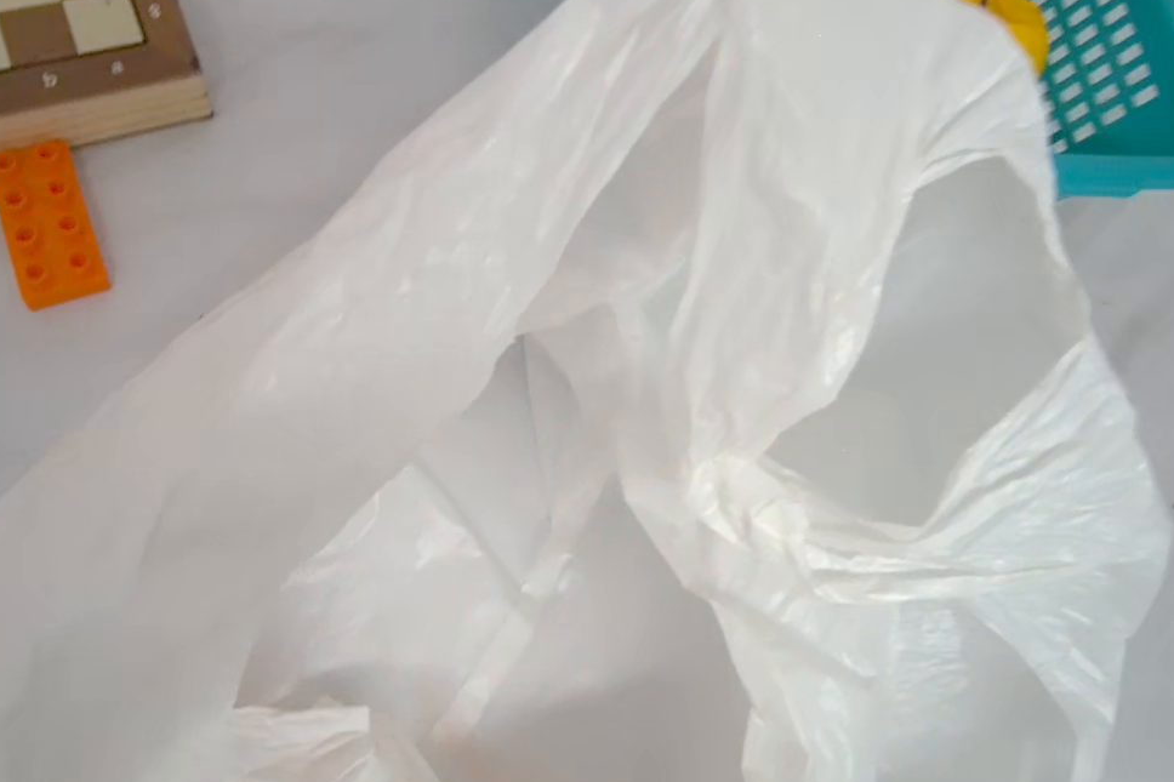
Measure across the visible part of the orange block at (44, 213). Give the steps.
True span: about 6.5 cm
Opposite edges: (25, 147), (69, 301)
Apparent span = sqrt((69 - 25)^2 + (301 - 147)^2) = 160 px
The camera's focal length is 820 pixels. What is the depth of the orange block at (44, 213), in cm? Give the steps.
Distance = focal length * true span / apparent span = 820 * 6.5 / 160 = 33.3 cm
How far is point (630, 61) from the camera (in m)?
0.140
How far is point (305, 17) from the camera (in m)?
0.396
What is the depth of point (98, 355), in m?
0.328
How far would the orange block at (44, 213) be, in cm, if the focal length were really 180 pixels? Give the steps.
Distance = focal length * true span / apparent span = 180 * 6.5 / 160 = 7.3 cm
